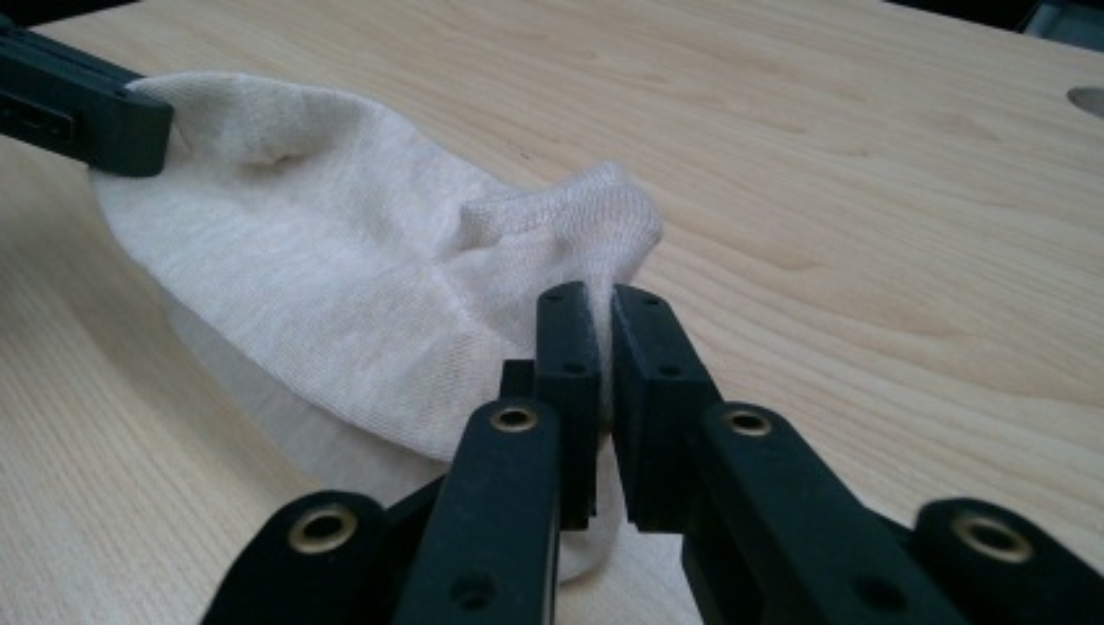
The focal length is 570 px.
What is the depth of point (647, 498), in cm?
7.7
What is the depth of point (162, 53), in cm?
34.4
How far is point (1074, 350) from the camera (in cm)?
19.2
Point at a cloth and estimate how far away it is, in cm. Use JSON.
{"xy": [324, 300], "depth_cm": 12.2}
